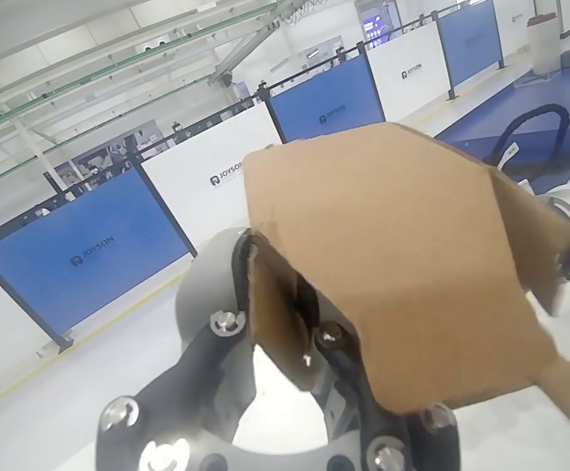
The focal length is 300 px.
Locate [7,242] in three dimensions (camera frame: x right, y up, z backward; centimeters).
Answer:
(-237.1, -5.2, -243.1)

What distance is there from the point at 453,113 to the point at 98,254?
14.101 feet

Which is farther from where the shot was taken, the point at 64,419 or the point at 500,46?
the point at 500,46

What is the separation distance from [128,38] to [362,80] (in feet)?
11.71

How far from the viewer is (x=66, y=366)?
2.42 metres

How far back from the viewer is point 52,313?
2.66m

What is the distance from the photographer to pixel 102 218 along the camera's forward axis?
8.872 ft

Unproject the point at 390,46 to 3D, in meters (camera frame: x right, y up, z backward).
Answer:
(1.284, 2.296, -3.801)

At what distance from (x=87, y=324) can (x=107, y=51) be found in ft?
13.21

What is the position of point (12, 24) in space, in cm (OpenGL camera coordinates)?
(-334.3, 260.6, -353.2)

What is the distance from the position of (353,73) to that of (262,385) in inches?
151.64

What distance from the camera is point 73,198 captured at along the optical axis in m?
2.61

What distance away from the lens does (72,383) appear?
213.1 cm

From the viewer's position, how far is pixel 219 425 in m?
0.07

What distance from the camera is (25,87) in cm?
413.1

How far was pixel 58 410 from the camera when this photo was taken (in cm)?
190.1

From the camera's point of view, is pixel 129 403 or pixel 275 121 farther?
pixel 275 121

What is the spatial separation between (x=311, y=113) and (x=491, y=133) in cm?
307.9

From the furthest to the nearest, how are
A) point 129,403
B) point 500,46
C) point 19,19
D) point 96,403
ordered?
1. point 500,46
2. point 19,19
3. point 96,403
4. point 129,403

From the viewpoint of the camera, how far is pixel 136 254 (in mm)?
2896

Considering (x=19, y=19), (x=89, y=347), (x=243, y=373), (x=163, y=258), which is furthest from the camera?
(x=19, y=19)

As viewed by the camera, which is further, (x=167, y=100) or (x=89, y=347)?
(x=167, y=100)

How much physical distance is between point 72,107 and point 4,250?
2.97 m
